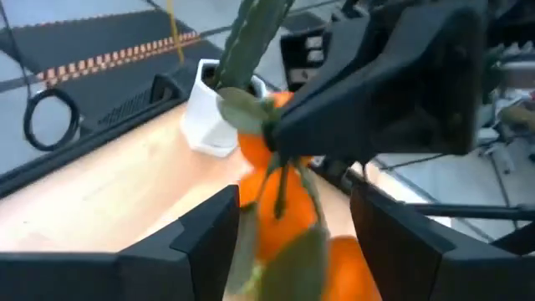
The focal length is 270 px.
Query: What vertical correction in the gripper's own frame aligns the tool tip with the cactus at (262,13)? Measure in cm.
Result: up: 10.8
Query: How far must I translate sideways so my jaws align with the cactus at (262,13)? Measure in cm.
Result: left: 2.0
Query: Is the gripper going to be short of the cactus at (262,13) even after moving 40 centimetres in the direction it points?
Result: no
